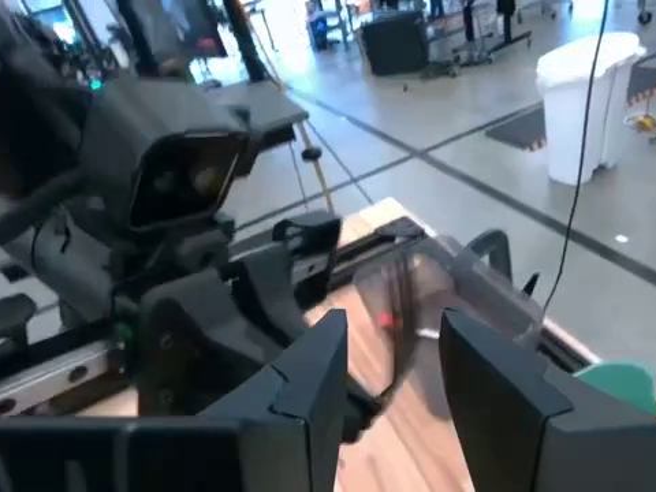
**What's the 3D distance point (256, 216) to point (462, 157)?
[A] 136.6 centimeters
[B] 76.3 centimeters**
[A] 136.6 centimeters

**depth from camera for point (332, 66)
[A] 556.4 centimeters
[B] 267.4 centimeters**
[A] 556.4 centimeters

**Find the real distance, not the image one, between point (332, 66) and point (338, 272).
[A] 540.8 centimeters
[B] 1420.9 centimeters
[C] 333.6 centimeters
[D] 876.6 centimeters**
[A] 540.8 centimeters

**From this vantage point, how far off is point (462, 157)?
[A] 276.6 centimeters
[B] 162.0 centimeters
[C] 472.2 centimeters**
[A] 276.6 centimeters

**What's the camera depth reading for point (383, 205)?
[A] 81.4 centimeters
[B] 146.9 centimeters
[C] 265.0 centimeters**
[A] 81.4 centimeters

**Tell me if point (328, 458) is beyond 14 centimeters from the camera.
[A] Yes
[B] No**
[B] No

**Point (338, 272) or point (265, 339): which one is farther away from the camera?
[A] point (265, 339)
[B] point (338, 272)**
[B] point (338, 272)

